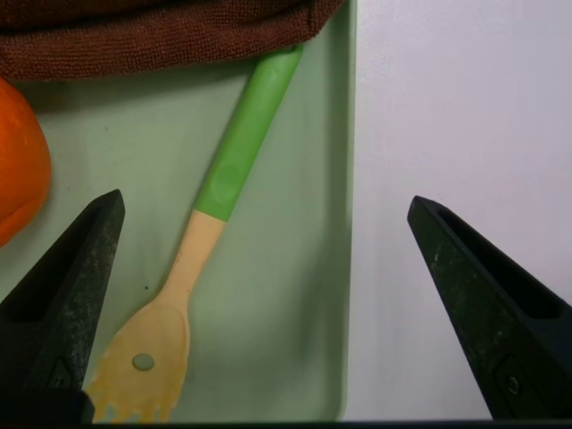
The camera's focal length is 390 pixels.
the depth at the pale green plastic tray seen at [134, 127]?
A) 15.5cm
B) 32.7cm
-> A
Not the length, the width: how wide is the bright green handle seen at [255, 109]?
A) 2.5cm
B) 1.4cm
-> B
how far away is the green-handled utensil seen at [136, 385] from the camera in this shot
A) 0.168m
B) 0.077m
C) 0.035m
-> A
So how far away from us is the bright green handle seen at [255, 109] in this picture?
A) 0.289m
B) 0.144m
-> B
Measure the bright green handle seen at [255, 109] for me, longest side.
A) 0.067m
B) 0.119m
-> A
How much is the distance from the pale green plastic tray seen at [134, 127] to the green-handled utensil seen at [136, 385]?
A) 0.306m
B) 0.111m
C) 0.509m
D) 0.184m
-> B
